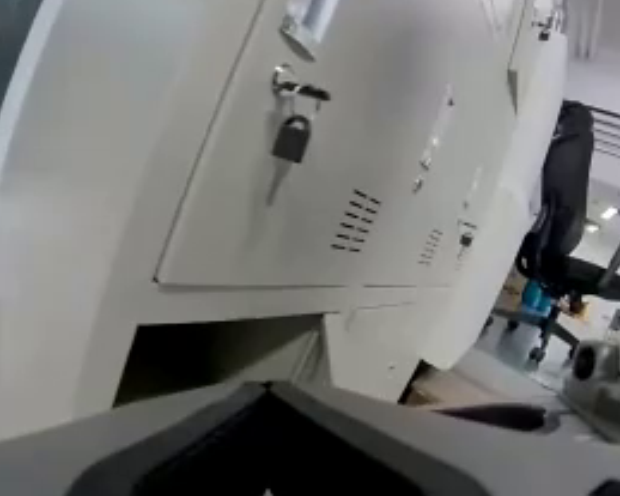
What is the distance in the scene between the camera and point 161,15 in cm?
18.0

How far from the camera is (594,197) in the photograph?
5.530 m

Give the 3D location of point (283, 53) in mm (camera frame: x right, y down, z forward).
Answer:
(-14, -118, 200)

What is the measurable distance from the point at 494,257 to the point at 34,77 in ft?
3.512

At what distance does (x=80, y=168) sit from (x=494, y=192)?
3.084 feet

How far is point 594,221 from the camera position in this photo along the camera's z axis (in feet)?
18.504

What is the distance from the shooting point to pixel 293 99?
0.223 m

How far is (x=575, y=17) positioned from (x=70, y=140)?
7.100m

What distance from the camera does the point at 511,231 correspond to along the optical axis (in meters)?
1.009

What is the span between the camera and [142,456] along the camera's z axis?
0.061m

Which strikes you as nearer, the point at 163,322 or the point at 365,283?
the point at 163,322

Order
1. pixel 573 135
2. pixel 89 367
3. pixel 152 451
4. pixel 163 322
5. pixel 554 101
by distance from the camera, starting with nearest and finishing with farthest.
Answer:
pixel 152 451 → pixel 89 367 → pixel 163 322 → pixel 554 101 → pixel 573 135

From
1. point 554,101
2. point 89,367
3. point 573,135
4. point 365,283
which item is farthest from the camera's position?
point 573,135

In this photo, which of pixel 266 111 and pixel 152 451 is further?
pixel 266 111

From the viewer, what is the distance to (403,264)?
533mm

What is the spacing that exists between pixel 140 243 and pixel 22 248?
203mm

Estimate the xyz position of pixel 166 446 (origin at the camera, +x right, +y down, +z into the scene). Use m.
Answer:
(-0.028, 0.041, 0.066)

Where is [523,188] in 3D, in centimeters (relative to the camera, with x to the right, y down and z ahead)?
(58.4, -14.9, 91.9)

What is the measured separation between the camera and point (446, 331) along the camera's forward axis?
3.147ft

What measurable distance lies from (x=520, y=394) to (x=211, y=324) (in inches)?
45.17

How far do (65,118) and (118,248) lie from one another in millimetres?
173

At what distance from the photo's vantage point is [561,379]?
4.243ft

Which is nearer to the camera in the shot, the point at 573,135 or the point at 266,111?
the point at 266,111
